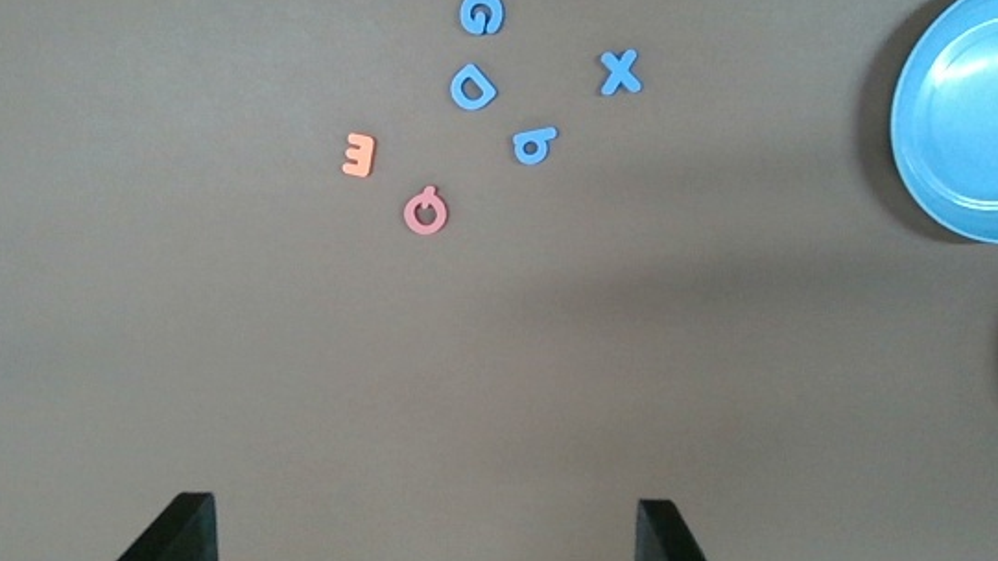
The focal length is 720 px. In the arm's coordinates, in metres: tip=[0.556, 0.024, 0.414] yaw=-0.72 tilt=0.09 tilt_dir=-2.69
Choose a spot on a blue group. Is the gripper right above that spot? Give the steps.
Blue group: at (458, 89)
Where the gripper would land: (478, 251)
Error right in the image: about -0.013 m
Error up in the image: about 0.127 m
Image right, in the arm's axes = (cos(yaw), sin(yaw)) = (cos(-0.72), sin(-0.72)) = (0.752, -0.659)
Image up, in the arm's axes = (-sin(yaw), cos(yaw)) = (0.659, 0.752)
Move = error right * image right + error up * image up = -0.013 * (0.752, -0.659) + 0.127 * (0.659, 0.752) = (0.074, 0.104) m
New position = tip + move = (0.556, 0.024) + (0.074, 0.104) = (0.630, 0.128) m
Length of the move = sqrt(0.074^2 + 0.104^2) = 0.128 m
Lined up (within 0.02 m)? 0.128 >= 0.02, so no
